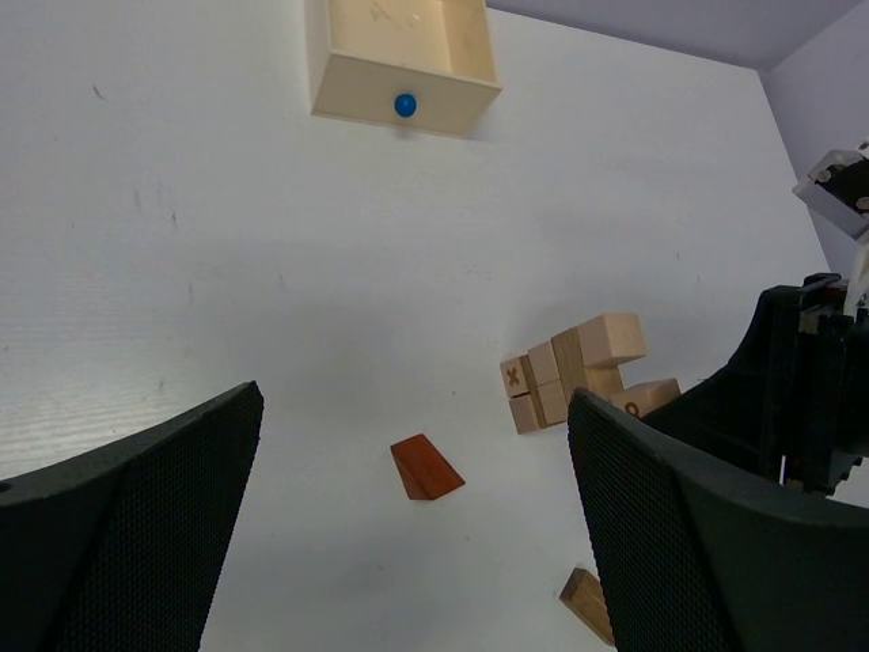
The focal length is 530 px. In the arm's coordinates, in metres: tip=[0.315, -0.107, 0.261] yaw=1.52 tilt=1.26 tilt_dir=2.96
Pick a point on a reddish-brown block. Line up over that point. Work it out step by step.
Reddish-brown block: pixel (429, 478)
Spot straight below the gripper: (281, 466)
Error right in the image ≈ 0.099 m
Error up in the image ≈ -0.005 m
Image right, in the arm's axes = (cos(yaw), sin(yaw)) = (cos(1.52), sin(1.52)) = (0.051, 0.999)
Image up, in the arm's axes = (-sin(yaw), cos(yaw)) = (-0.999, 0.051)
Move = error right × image right + error up × image up = 0.099 × (0.051, 0.999) + (-0.005) × (-0.999, 0.051) = (0.010, 0.099) m
Goal = tip + move = (0.315, -0.107) + (0.010, 0.099) = (0.325, -0.008) m
Length of the move = √(0.010² + 0.099²) = 0.100 m
Lined up before the move (within 0.02 m)? 0.100 ≥ 0.02, so no
